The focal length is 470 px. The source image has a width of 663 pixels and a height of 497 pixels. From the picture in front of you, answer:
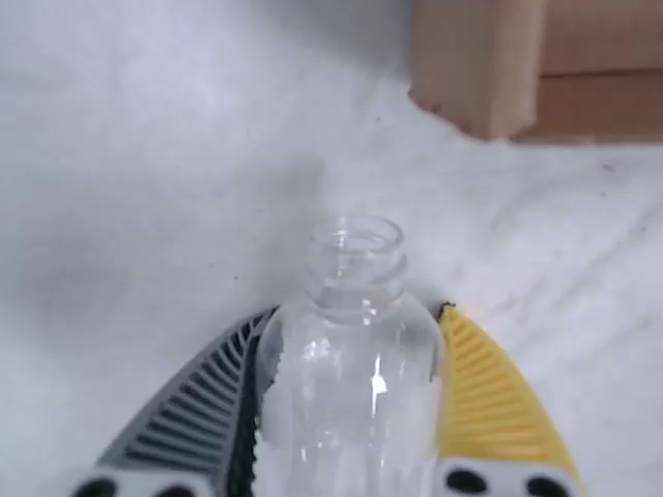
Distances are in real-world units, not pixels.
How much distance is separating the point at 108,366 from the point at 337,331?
0.063 meters

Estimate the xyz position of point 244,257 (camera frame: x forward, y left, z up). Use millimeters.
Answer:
(117, 22, -2)

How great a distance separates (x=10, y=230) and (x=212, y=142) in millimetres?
55

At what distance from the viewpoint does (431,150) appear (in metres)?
0.108

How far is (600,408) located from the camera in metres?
0.137

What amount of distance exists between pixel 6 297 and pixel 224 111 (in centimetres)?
7.6

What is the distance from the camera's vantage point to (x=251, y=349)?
131 millimetres

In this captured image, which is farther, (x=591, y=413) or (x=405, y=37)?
(x=591, y=413)

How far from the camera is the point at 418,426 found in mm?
120

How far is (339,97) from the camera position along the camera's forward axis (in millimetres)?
103

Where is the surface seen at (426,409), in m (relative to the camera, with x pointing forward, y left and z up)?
(0.121, -0.024, -0.042)

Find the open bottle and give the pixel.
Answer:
(352, 384)

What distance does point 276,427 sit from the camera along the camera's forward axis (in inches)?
4.88

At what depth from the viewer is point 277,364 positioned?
0.126m

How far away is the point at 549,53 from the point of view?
0.327 feet

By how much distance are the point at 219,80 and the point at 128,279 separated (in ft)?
0.179

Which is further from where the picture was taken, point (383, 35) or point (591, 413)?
point (591, 413)
